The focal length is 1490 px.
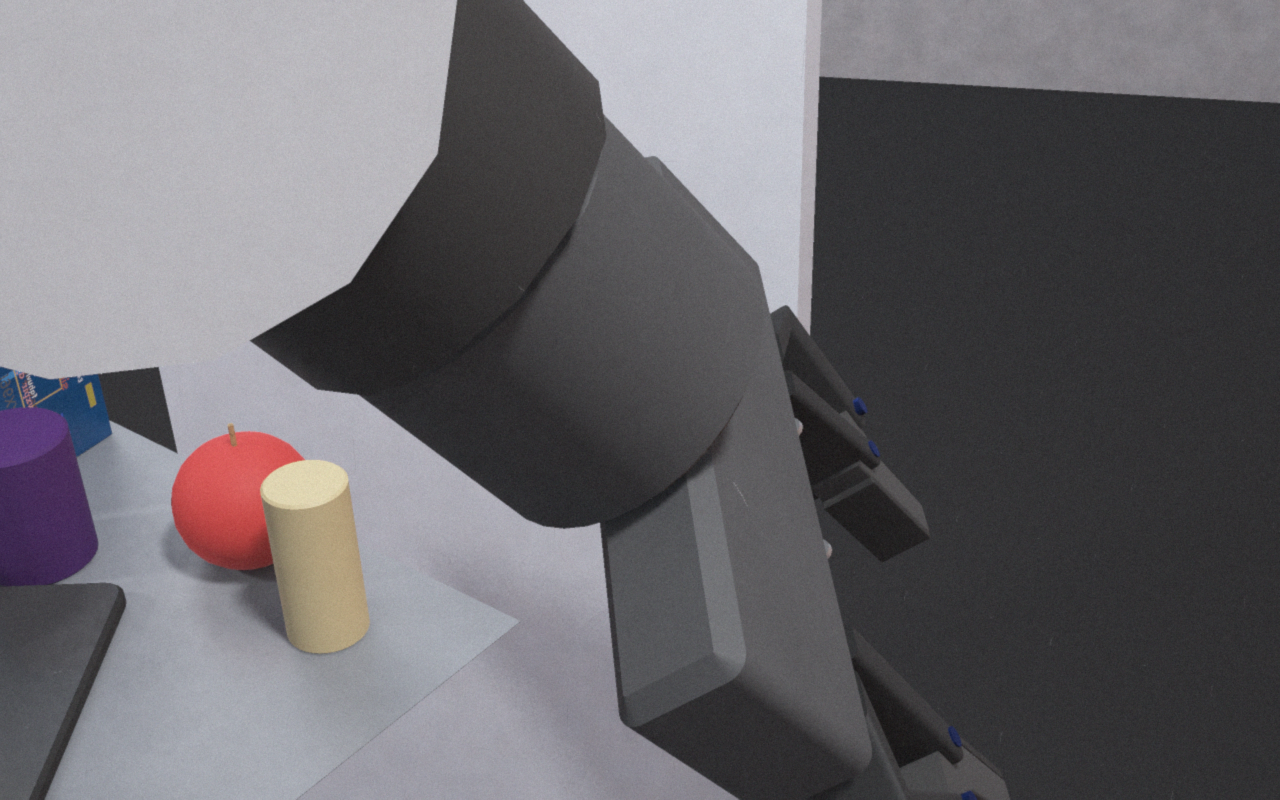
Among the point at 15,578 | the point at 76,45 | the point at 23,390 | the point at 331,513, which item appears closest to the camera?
the point at 76,45

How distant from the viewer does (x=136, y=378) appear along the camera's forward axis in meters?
2.547

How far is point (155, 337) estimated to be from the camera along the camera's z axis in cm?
18.9

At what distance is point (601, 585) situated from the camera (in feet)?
3.634

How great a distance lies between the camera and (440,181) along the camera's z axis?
0.212m

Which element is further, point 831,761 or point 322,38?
point 831,761

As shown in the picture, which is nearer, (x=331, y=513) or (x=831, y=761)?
(x=831, y=761)

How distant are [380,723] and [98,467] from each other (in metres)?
0.245

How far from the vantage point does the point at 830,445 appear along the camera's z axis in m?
0.356

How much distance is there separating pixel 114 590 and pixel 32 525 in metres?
0.044

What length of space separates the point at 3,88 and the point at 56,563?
513 mm

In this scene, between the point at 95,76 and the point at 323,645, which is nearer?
the point at 95,76

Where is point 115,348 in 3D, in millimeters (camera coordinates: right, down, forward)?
(-66, -7, 189)

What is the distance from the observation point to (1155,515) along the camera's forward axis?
2.127 meters

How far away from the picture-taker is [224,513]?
61.5 centimetres

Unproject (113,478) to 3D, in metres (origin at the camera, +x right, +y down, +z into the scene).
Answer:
(-0.252, 0.038, 0.715)

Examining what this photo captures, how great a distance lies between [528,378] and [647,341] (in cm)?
2.1

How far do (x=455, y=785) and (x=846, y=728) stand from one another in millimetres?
1126

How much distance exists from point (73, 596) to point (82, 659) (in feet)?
0.143

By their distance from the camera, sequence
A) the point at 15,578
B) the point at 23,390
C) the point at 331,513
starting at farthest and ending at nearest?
the point at 23,390, the point at 15,578, the point at 331,513

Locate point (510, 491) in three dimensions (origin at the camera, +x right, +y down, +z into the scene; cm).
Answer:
(-2.3, 1.6, 26.3)

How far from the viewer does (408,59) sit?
0.580 feet

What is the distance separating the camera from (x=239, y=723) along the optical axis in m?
0.566
